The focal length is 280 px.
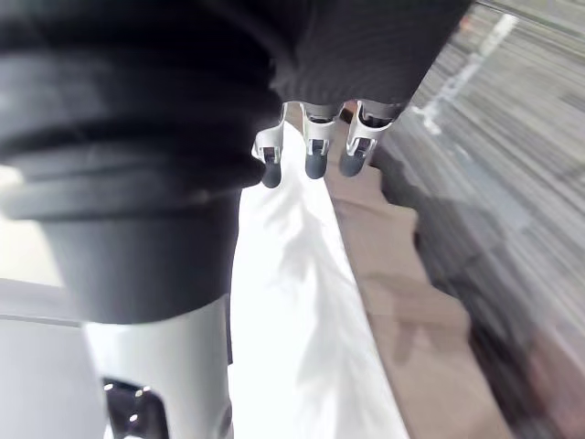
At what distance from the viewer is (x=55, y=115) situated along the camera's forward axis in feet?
0.147

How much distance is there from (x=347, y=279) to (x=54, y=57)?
1.206 ft

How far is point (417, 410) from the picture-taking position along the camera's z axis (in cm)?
26.0

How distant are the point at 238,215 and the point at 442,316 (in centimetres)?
40.7

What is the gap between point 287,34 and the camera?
2.35 inches

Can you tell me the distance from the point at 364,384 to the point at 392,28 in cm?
29.2

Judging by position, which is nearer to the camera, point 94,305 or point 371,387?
point 94,305

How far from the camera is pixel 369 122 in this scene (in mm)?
135

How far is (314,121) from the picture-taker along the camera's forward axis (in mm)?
143

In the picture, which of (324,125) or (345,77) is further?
(324,125)

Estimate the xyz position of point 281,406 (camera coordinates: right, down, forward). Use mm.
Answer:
(-5, 185, 291)

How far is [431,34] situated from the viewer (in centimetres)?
7.4

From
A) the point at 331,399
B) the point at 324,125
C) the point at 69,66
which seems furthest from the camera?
the point at 331,399

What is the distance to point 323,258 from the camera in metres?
0.406

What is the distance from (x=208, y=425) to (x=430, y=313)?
38.7cm

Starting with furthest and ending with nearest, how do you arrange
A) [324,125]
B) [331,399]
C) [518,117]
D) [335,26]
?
[518,117]
[331,399]
[324,125]
[335,26]

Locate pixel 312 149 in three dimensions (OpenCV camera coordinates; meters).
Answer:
(0.016, -0.048, 0.166)

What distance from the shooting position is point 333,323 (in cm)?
32.7

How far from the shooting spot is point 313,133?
157mm

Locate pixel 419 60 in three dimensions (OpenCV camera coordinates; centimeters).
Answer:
(4.0, -5.0, 8.3)

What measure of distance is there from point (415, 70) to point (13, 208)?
0.107 metres

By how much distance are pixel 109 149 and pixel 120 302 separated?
0.029m

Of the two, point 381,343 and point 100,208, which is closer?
point 100,208
